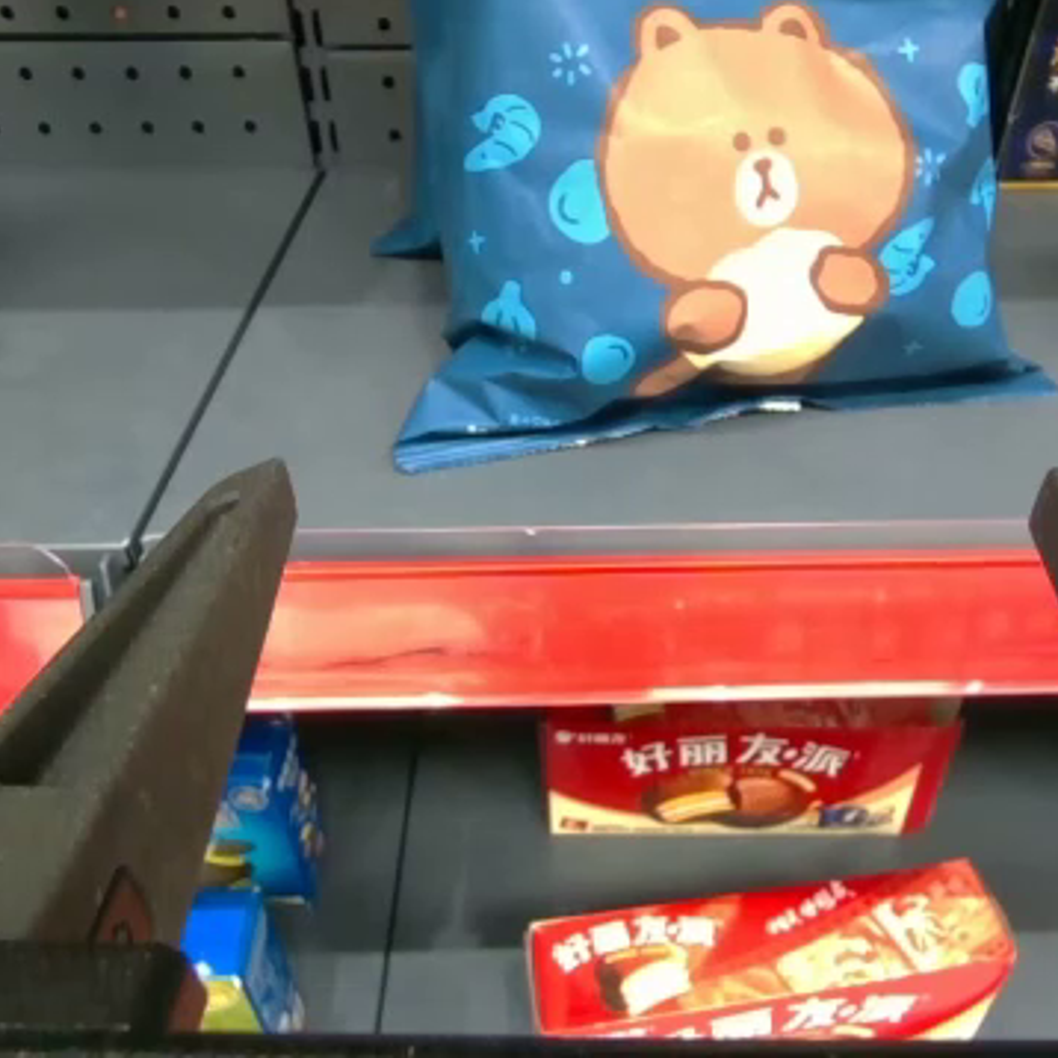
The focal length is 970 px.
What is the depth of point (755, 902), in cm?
51.6
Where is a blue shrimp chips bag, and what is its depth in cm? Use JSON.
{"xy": [707, 190], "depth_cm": 24.9}
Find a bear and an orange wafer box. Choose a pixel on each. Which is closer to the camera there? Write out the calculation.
Bear: at (755, 155), depth ≈ 25.0 cm
Orange wafer box: at (864, 956), depth ≈ 48.0 cm
Comparison: 25.0 < 48.0
Closer: bear
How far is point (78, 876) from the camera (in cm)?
7.0
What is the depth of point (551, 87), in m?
0.243
